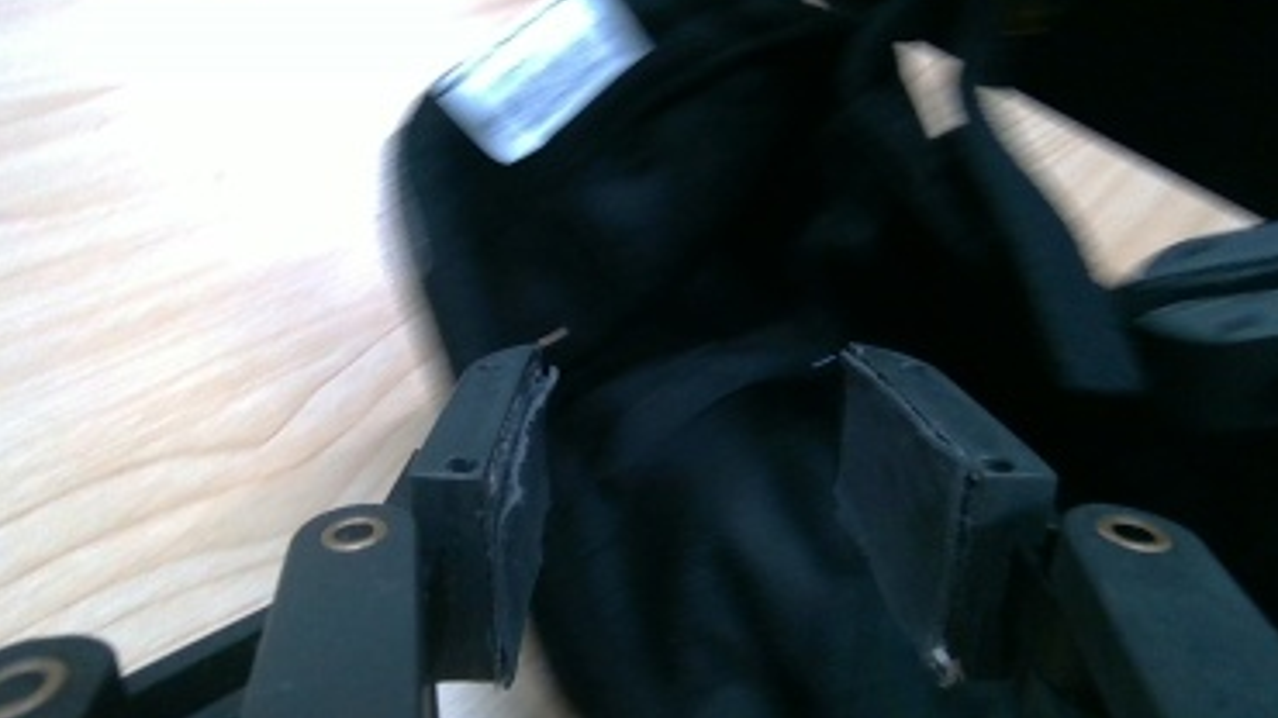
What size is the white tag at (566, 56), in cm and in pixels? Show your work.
True size ≈ 3.7 cm
Endpoints: (468, 130), (626, 12)
Apparent size = √((626 - 468)² + (130 - 12)²) = 197 px
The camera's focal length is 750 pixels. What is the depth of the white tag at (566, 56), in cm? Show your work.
Distance from the camera = focal length × true size / apparent size = 750 × 3.7 / 197 = 14.1 cm
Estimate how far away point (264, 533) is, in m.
0.158
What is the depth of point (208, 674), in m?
0.064
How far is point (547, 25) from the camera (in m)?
0.137
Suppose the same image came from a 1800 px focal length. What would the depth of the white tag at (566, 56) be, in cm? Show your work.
Distance from the camera = focal length × true size / apparent size = 1800 × 3.7 / 197 = 33.8 cm
